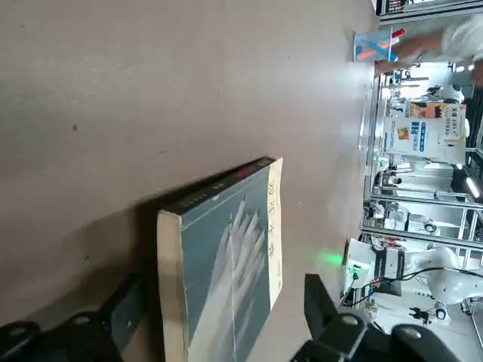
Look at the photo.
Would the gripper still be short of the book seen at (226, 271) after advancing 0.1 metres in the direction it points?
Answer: Nope.
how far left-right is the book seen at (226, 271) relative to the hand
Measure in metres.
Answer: Estimate: 0.004 metres to the left.
